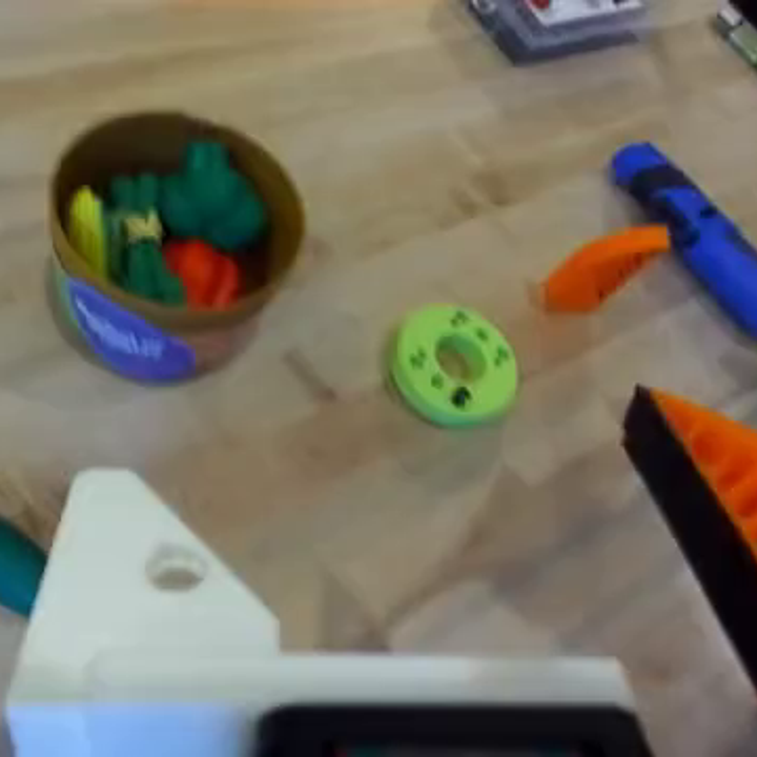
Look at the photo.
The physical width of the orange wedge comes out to 41 mm.
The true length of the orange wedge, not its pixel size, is 95 mm.
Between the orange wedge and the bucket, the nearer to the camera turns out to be the bucket.
